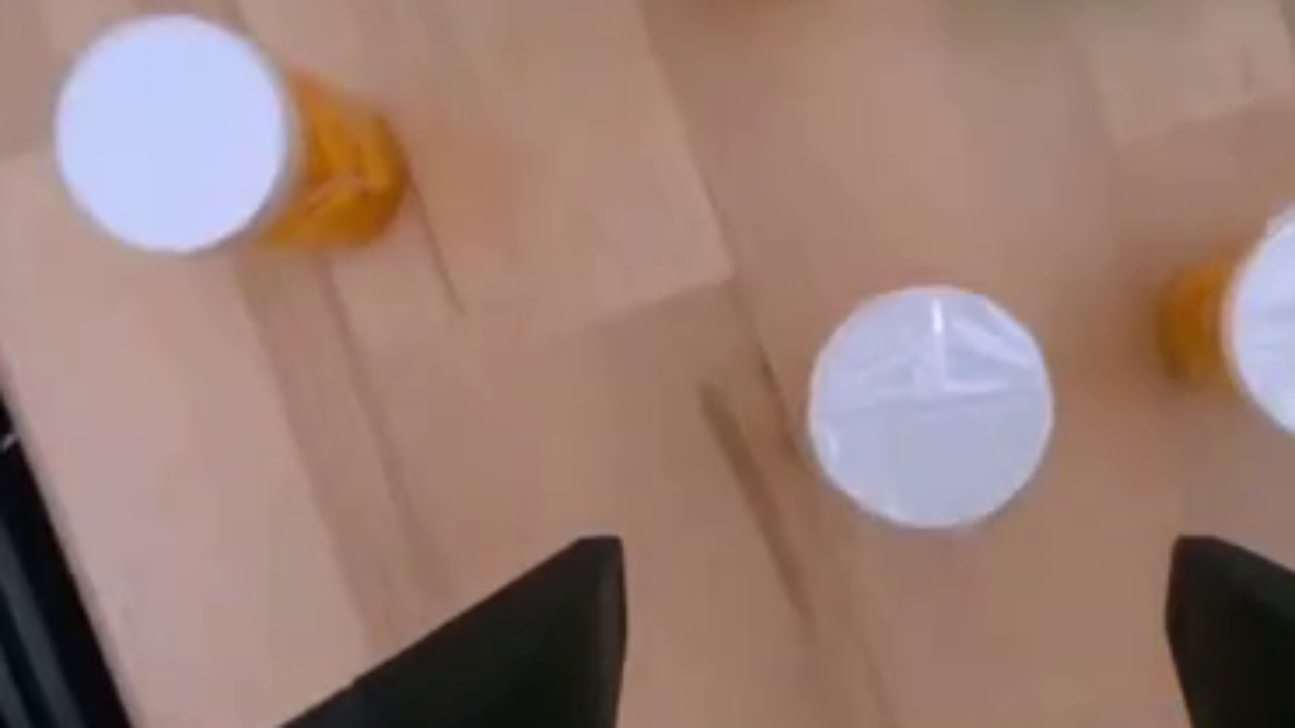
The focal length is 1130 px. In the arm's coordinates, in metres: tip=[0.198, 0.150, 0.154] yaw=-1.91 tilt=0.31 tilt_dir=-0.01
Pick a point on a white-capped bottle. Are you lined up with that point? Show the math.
White-capped bottle: pixel (929, 407)
Spot straight below the gripper: (933, 464)
Gap right in the image ≈ -0.001 m
Gap up in the image ≈ 0.010 m
Image right, in the arm's axes = (cos(yaw), sin(yaw)) = (cos(-1.91), sin(-1.91)) = (-0.333, -0.943)
Image up, in the arm's axes = (-sin(yaw), cos(yaw)) = (0.943, -0.333)
Move = gap right × image right + gap up × image up = -0.001 × (-0.333, -0.943) + 0.010 × (0.943, -0.333) = (0.010, -0.002) m
Target = tip + move = (0.198, 0.150) + (0.010, -0.002) = (0.208, 0.148) m
Length of the move = √(0.010² + (-0.002)²) = 0.010 m
Lined up (within 0.02 m)? 0.010 < 0.02, so yes
